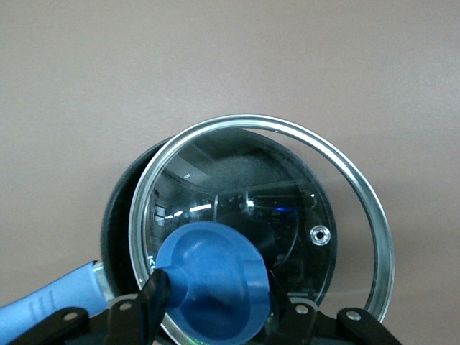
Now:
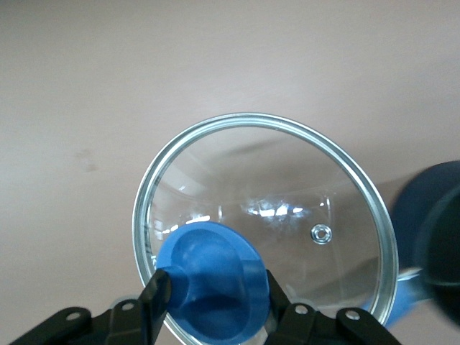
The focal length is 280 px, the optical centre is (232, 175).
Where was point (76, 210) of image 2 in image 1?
out of view
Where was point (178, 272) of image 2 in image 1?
moved
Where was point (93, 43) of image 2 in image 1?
out of view
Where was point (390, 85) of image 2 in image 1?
[153, 46]
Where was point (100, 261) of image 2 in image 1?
out of view
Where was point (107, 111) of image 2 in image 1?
out of view
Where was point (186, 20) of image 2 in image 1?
out of view
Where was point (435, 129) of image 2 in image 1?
[200, 104]
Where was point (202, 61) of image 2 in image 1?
out of view
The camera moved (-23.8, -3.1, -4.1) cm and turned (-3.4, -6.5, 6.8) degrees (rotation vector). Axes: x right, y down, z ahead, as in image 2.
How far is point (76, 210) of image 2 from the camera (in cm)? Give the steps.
In image 1: out of view, so can't triangulate
Depth by eye: about 37.2 cm
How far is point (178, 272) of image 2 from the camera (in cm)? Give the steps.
In image 1: it moved, so can't triangulate
Depth by eye: about 14.6 cm
